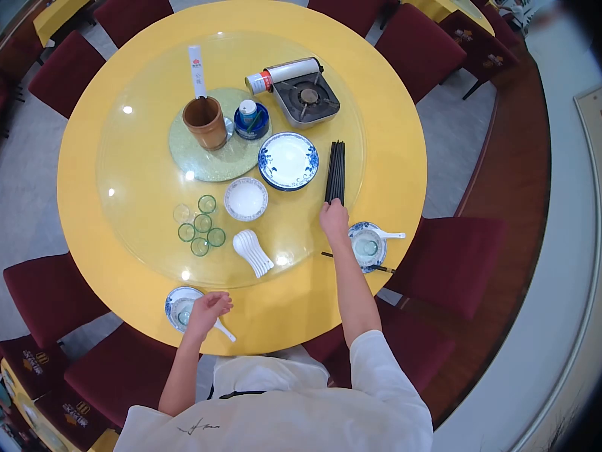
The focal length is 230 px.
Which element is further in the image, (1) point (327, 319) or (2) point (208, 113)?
(1) point (327, 319)

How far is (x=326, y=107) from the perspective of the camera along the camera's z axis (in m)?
0.633

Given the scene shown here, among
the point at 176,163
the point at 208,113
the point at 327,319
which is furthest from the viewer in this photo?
the point at 327,319

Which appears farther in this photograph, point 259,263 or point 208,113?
point 259,263

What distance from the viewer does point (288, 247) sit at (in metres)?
0.685

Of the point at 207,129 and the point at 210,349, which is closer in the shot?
the point at 207,129

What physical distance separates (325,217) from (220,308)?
0.329 meters

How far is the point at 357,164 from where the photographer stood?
73.4 cm

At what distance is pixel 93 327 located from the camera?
3.728 feet

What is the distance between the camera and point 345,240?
1.742 ft

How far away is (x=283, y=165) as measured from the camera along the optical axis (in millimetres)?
615

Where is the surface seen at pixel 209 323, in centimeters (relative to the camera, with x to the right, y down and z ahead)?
(-19.5, 21.4, 44.6)

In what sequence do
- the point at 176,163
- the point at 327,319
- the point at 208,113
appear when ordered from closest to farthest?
the point at 208,113
the point at 176,163
the point at 327,319

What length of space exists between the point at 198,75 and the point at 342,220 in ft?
1.618

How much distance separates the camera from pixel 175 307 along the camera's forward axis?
58.9 cm

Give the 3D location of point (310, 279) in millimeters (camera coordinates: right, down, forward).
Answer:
(30, 161, 695)

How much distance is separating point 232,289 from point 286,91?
61.0 centimetres

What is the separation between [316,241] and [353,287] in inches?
10.69

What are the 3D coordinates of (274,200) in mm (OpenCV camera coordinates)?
(-78, -75, 687)

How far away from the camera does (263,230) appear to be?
0.672m

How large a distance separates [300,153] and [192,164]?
0.332 metres

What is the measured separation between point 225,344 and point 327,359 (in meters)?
0.606

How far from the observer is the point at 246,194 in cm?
57.5
